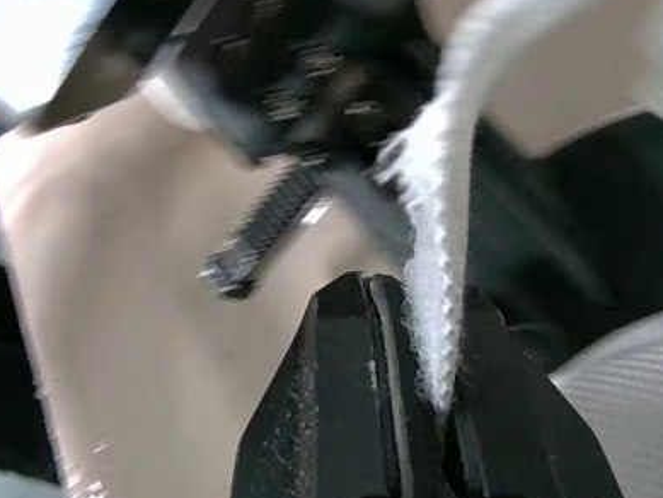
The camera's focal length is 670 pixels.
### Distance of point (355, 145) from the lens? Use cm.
It's 13.1 cm away.

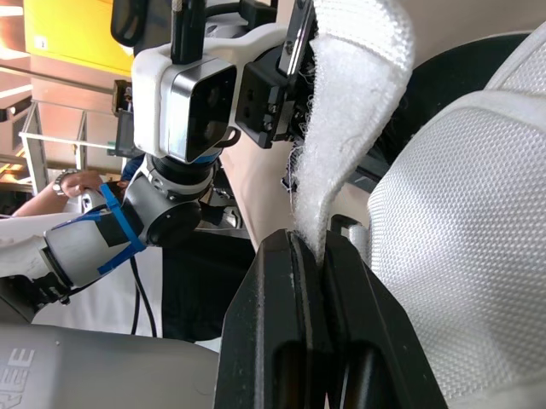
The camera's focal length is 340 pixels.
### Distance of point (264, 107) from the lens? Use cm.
It's 17.7 cm away.

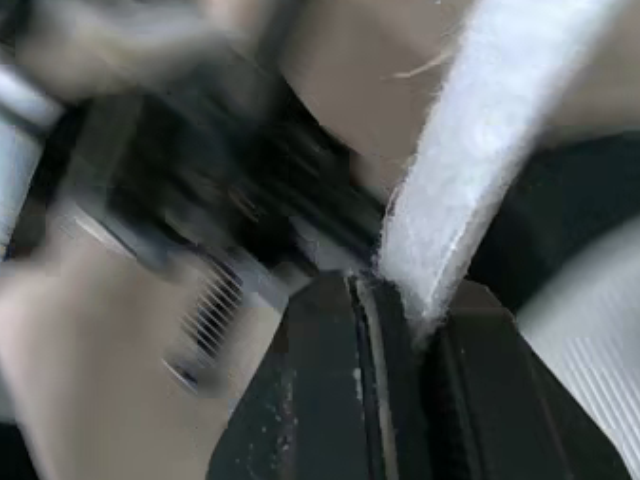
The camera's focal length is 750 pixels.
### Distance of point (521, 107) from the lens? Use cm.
It's 7.0 cm away.

